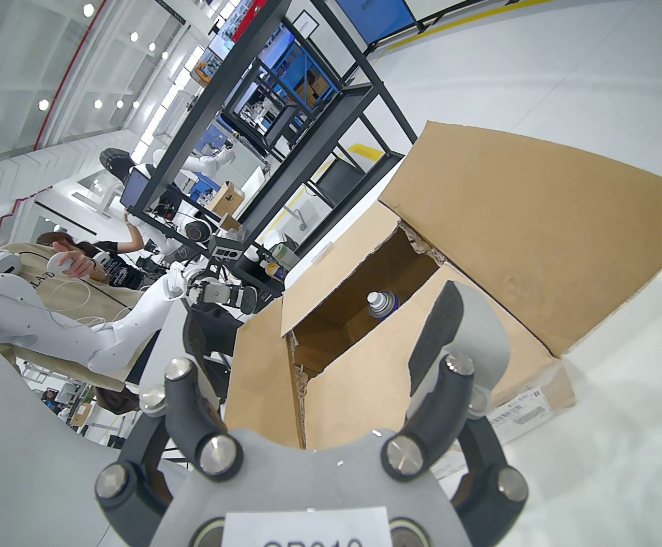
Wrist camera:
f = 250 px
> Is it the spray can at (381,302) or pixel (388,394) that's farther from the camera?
Looks like the spray can at (381,302).
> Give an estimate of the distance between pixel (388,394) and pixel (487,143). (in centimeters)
Approximately 25.4 centimeters.
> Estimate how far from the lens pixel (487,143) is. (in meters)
0.234 meters or so.
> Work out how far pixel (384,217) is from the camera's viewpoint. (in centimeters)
About 34.0 centimeters from the camera.
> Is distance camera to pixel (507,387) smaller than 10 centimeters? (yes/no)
No
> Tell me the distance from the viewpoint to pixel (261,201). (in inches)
Close to 37.4 inches.
